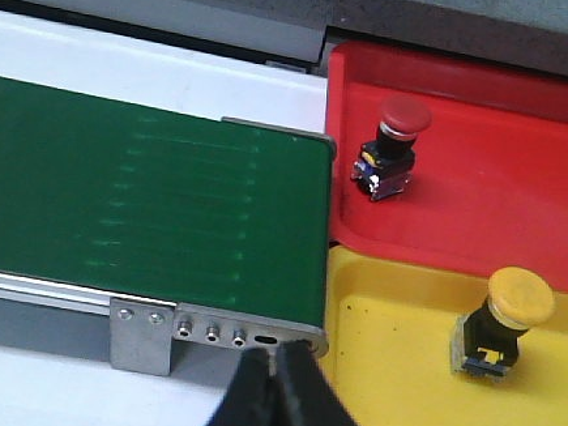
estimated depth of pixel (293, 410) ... 0.088 meters.
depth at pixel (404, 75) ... 0.595 meters.
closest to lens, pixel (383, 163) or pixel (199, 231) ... Pixel (199, 231).
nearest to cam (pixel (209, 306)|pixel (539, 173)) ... Pixel (209, 306).
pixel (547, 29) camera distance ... 0.541 meters.
